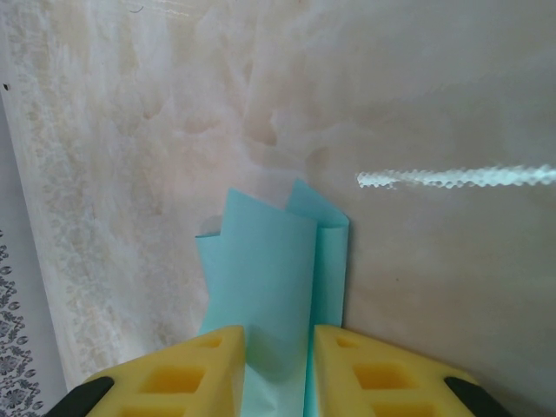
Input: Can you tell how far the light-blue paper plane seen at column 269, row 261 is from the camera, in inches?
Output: Approximately 3.5 inches.
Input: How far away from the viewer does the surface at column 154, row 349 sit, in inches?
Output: Approximately 8.0 inches.
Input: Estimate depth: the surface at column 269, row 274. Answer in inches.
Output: Approximately 3.5 inches.
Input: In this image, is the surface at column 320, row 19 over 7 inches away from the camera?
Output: No.
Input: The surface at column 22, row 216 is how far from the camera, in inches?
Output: Approximately 20.7 inches.
